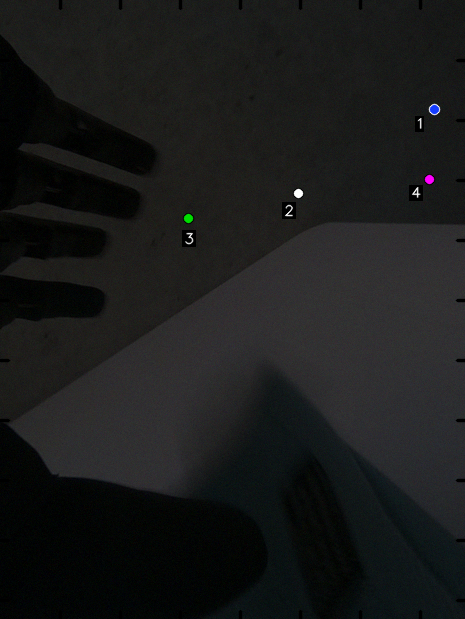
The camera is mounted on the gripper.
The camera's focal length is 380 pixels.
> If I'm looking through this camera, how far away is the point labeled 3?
0.560 m
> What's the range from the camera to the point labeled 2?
0.601 m
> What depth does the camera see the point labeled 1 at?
0.634 m
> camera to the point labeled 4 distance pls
0.664 m
